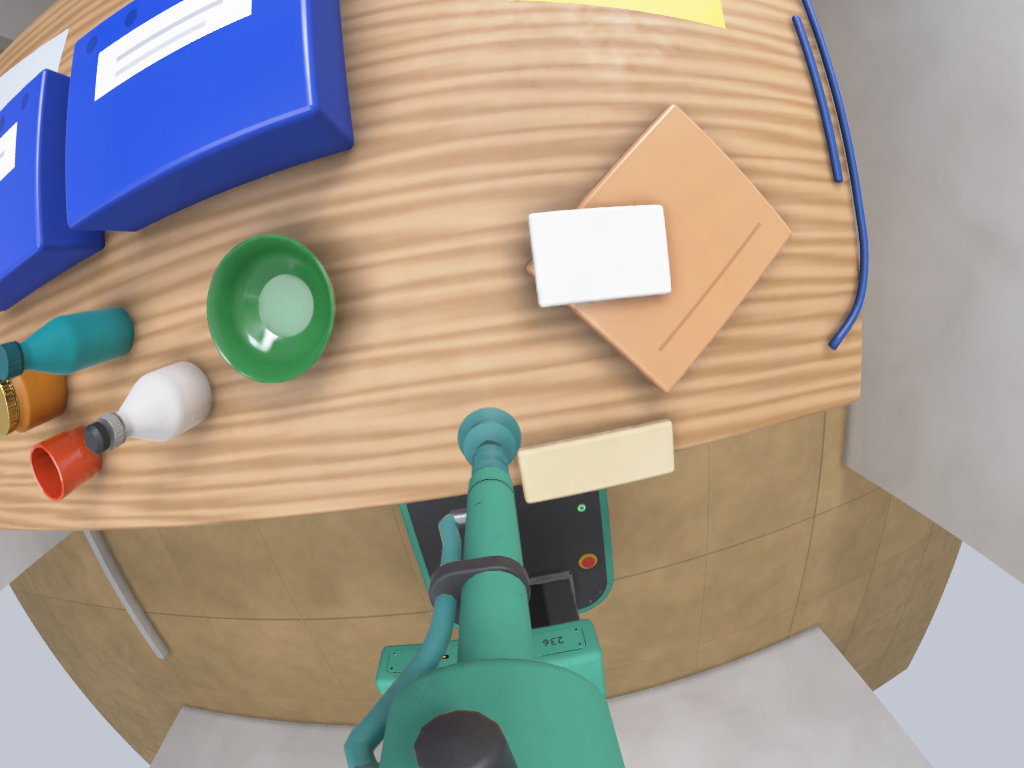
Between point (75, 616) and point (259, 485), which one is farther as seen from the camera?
point (75, 616)

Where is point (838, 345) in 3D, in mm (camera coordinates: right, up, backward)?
(378, 45, -423)

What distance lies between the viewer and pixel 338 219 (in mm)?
374

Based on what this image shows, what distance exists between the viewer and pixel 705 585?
4.769 feet

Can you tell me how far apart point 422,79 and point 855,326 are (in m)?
0.55

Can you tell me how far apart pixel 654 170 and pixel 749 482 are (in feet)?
4.33

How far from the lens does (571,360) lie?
42.0cm

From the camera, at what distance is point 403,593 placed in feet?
4.50

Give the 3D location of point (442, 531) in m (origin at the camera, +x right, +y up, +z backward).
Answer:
(-0.023, -0.050, -0.145)

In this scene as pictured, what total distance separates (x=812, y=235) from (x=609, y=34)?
305mm

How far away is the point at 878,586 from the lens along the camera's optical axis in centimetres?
160.1

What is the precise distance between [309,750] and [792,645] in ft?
7.45

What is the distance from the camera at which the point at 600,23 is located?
34.0cm

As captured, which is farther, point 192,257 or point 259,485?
point 259,485

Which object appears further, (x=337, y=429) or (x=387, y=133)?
(x=337, y=429)

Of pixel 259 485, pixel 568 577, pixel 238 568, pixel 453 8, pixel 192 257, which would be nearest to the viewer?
pixel 453 8

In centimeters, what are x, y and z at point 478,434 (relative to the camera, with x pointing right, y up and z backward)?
(-1.6, -2.4, -21.3)

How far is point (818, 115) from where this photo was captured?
369 mm

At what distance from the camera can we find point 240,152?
0.28 m

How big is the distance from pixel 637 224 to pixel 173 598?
6.877 ft

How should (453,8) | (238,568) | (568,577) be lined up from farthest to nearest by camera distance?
(238,568) > (568,577) > (453,8)

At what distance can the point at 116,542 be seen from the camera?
127.8cm

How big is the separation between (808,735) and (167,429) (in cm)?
212.1
